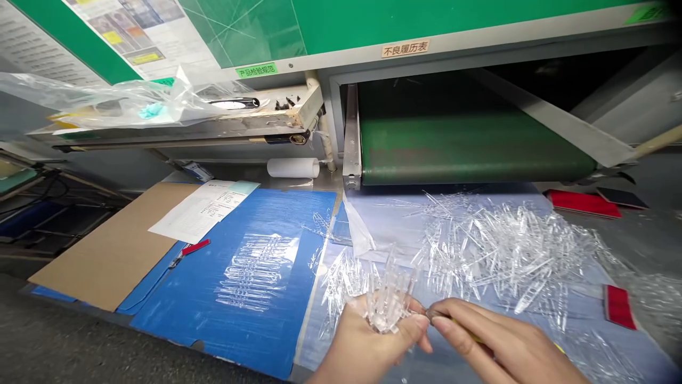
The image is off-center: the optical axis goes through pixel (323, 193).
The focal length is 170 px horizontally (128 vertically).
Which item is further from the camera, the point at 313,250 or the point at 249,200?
the point at 249,200

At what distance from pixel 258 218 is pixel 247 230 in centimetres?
5.4

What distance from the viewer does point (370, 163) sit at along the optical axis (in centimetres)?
39.7

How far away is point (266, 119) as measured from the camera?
280mm

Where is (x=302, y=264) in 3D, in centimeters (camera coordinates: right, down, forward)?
(-5.0, 21.9, 39.1)

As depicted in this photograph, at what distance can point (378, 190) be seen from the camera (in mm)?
497

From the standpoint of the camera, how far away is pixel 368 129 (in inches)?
19.05

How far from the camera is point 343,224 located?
0.445 meters

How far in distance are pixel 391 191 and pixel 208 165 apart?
722 mm

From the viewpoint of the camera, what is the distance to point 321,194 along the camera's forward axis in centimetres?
53.5

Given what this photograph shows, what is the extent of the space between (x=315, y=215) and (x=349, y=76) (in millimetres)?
456

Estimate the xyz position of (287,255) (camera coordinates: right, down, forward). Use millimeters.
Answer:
(-92, 201, 416)

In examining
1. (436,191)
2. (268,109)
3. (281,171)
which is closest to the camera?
(268,109)

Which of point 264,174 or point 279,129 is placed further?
point 264,174

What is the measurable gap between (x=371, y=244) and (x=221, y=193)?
1.832ft

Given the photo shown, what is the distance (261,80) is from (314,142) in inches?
9.65

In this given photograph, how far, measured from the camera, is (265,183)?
61.9 cm

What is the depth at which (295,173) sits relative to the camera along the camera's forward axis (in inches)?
21.78

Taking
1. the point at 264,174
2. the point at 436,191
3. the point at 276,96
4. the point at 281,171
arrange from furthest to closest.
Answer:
the point at 264,174, the point at 281,171, the point at 436,191, the point at 276,96

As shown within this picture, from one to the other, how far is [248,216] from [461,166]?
22.81 inches

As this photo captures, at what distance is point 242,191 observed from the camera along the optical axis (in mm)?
611

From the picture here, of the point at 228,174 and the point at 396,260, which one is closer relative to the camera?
the point at 396,260

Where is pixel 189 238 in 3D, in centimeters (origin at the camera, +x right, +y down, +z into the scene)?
(-39.9, 17.5, 49.7)
